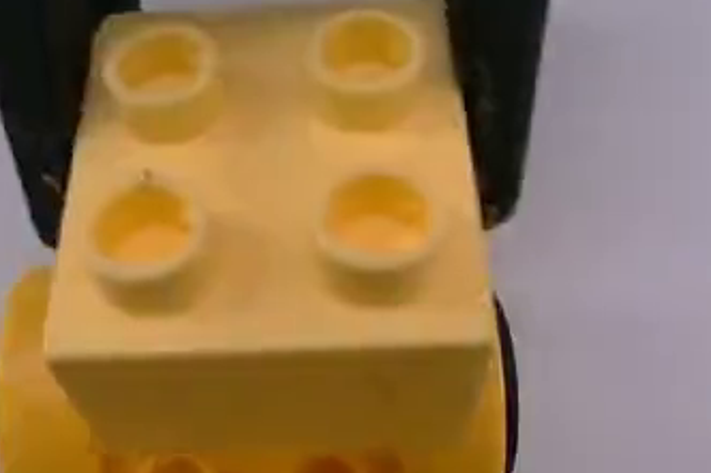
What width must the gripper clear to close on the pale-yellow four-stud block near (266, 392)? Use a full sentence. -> To grasp the pale-yellow four-stud block near (266, 392), the gripper must open about 3.2cm.
